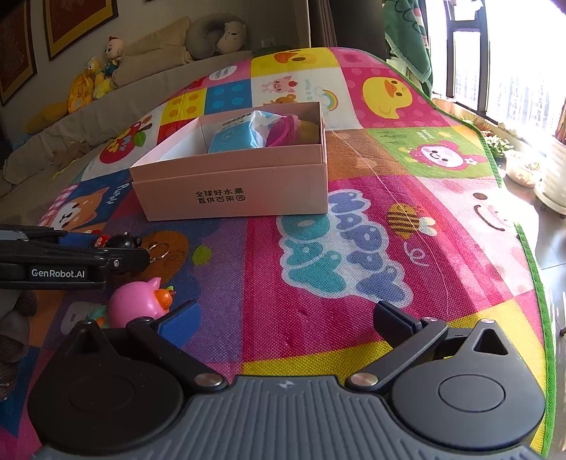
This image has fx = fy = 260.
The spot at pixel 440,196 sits 0.253 meters from the camera.
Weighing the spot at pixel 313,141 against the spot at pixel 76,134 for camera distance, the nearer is the spot at pixel 313,141.
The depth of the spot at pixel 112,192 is 0.370 meters.
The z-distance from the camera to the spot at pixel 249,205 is 0.245 meters.
